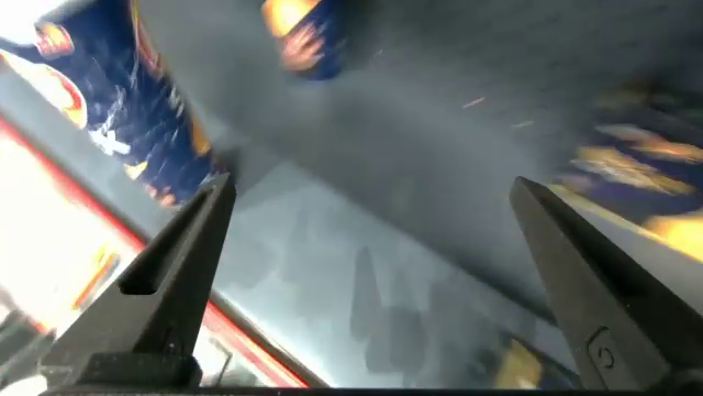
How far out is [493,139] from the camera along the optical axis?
36.9cm

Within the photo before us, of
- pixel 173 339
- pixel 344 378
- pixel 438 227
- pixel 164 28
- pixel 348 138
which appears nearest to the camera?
pixel 173 339

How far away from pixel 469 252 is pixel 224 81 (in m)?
0.33

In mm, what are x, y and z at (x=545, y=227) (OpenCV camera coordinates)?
(56, 9, 102)

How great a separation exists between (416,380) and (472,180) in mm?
187

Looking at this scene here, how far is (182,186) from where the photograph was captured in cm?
28.0

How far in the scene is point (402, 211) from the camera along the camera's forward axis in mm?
336

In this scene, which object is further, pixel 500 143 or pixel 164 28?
pixel 164 28

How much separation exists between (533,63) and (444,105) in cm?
9.2

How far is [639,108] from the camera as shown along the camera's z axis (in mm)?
284

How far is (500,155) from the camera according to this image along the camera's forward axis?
0.36 meters

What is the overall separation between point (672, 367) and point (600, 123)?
32.0cm

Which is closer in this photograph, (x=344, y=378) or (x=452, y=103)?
(x=344, y=378)

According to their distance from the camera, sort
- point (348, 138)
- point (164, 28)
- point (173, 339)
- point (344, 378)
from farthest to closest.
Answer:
point (164, 28) > point (348, 138) > point (344, 378) > point (173, 339)

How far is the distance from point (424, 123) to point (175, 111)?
245 millimetres

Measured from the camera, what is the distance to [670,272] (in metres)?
0.31

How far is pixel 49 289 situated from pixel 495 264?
56.5cm

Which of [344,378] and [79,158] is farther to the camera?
[79,158]

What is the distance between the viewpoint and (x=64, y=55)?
172 millimetres

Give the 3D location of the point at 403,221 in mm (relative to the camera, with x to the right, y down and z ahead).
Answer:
(50, 23, 331)

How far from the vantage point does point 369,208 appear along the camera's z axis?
0.34 m

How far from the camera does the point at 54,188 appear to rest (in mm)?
355

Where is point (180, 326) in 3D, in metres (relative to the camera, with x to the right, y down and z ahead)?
(-0.039, 0.030, 0.082)
